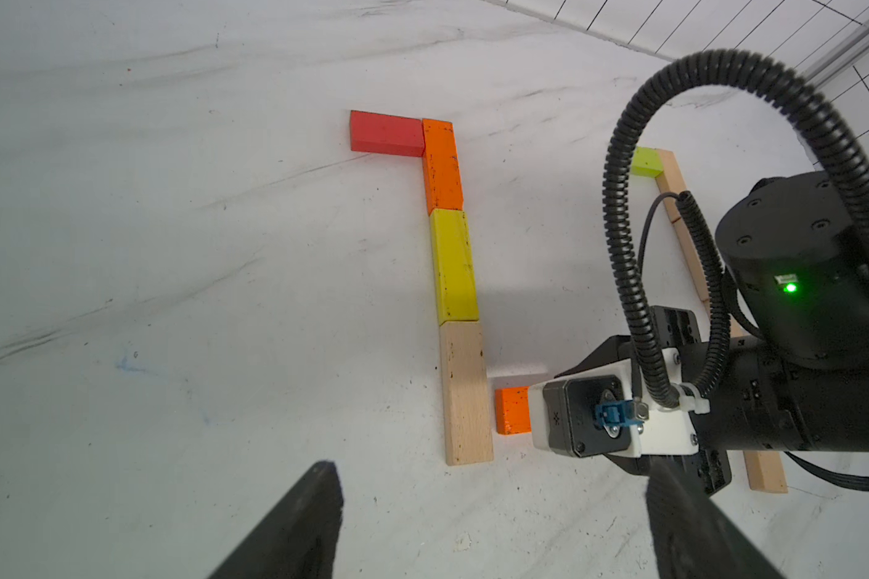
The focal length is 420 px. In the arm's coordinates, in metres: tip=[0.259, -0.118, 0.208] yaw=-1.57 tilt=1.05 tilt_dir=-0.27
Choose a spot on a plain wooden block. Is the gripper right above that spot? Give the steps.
Plain wooden block: pixel (461, 340)
Going straight down, the gripper lands at: (348, 492)
Offset right in the picture ~ 0.064 m
Offset up in the picture ~ 0.089 m
Picture right, in the arm's axes = (cos(yaw), sin(yaw)) = (cos(-1.57), sin(-1.57)) = (0.001, -1.000)
Picture up, in the arm's axes = (-sin(yaw), cos(yaw)) = (1.000, 0.001)
Move = offset right * picture right + offset up * picture up = 0.064 * (0.001, -1.000) + 0.089 * (1.000, 0.001) = (0.089, -0.064) m
Target = tip + move = (0.259, -0.118) + (0.089, -0.064) = (0.348, -0.182) m
Length of the move = sqrt(0.089**2 + (-0.064)**2) = 0.110 m
Lined up (within 0.02 m)? 0.110 >= 0.02, so no
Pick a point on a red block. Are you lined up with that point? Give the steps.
Red block: pixel (392, 135)
Going straight down, the gripper lands at: (348, 492)
Offset right in the picture ~ -0.005 m (as if seen from straight overhead; perspective puts the point's pixel right of the landing spot)
Offset up in the picture ~ 0.245 m
Picture right, in the arm's axes = (cos(yaw), sin(yaw)) = (cos(-1.57), sin(-1.57)) = (0.001, -1.000)
Picture up, in the arm's axes = (-sin(yaw), cos(yaw)) = (1.000, 0.001)
Move = offset right * picture right + offset up * picture up = -0.005 * (0.001, -1.000) + 0.245 * (1.000, 0.001) = (0.245, 0.005) m
Target = tip + move = (0.259, -0.118) + (0.245, 0.005) = (0.504, -0.113) m
Length of the move = sqrt(0.245**2 + 0.005**2) = 0.245 m
Lined up (within 0.02 m)? 0.245 >= 0.02, so no
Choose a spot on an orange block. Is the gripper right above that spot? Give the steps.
Orange block: pixel (441, 166)
Going straight down, the gripper lands at: (348, 492)
Offset right in the picture ~ 0.039 m
Offset up in the picture ~ 0.227 m
Picture right, in the arm's axes = (cos(yaw), sin(yaw)) = (cos(-1.57), sin(-1.57)) = (0.001, -1.000)
Picture up, in the arm's axes = (-sin(yaw), cos(yaw)) = (1.000, 0.001)
Move = offset right * picture right + offset up * picture up = 0.039 * (0.001, -1.000) + 0.227 * (1.000, 0.001) = (0.227, -0.039) m
Target = tip + move = (0.259, -0.118) + (0.227, -0.039) = (0.486, -0.157) m
Length of the move = sqrt(0.227**2 + (-0.039)**2) = 0.230 m
Lined up (within 0.02 m)? 0.230 >= 0.02, so no
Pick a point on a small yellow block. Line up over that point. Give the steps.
Small yellow block: pixel (449, 222)
Going straight down, the gripper lands at: (348, 492)
Offset right in the picture ~ 0.049 m
Offset up in the picture ~ 0.178 m
Picture right, in the arm's axes = (cos(yaw), sin(yaw)) = (cos(-1.57), sin(-1.57)) = (0.001, -1.000)
Picture up, in the arm's axes = (-sin(yaw), cos(yaw)) = (1.000, 0.001)
Move = offset right * picture right + offset up * picture up = 0.049 * (0.001, -1.000) + 0.178 * (1.000, 0.001) = (0.178, -0.049) m
Target = tip + move = (0.259, -0.118) + (0.178, -0.049) = (0.437, -0.167) m
Length of the move = sqrt(0.178**2 + (-0.049)**2) = 0.185 m
Already lined up (within 0.02 m)? 0.185 >= 0.02, so no
